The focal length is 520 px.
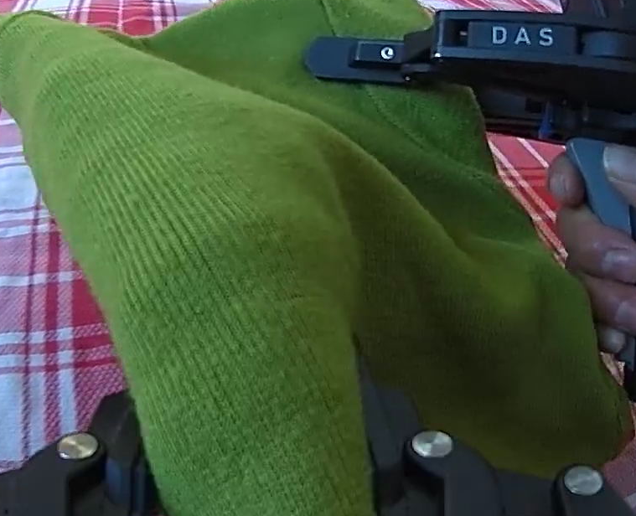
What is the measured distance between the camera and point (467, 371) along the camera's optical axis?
0.478 ft

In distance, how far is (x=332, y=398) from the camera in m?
0.083

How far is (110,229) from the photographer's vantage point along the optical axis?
92mm

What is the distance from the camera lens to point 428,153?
171 mm

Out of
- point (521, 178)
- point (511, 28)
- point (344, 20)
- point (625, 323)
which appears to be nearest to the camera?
point (511, 28)

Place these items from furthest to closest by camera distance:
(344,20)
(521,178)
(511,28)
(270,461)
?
(521,178)
(344,20)
(511,28)
(270,461)

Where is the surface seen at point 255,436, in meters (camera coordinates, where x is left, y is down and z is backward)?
(0.009, 0.028, -0.077)

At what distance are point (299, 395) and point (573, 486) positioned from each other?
4.9 cm

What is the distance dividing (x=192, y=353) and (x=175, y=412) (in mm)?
10

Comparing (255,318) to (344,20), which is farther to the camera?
(344,20)

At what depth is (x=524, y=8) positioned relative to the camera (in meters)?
0.692

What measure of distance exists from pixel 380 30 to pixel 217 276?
14.1 cm

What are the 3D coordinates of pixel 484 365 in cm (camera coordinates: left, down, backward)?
(-5.0, 3.2, -14.6)

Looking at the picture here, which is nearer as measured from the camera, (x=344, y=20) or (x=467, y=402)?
(x=467, y=402)

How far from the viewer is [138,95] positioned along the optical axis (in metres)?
0.108

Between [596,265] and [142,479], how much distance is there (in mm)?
156

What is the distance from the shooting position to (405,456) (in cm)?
8.0

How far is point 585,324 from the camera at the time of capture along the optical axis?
151mm

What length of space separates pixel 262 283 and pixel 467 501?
4.9 centimetres

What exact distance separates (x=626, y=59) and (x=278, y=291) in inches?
4.42

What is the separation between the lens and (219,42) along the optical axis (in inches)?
7.21

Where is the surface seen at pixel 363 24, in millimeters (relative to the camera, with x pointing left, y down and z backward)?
(-19, -90, -185)

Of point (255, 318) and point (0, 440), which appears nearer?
point (255, 318)
